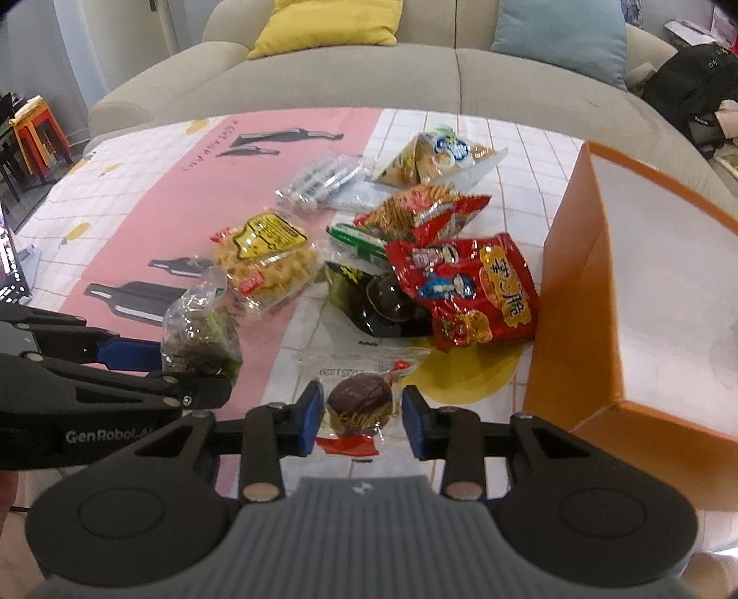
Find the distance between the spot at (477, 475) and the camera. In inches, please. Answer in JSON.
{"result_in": 2.4}

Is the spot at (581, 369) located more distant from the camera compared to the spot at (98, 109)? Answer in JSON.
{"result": false}

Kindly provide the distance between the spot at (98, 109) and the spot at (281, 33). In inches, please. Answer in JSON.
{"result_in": 22.7}

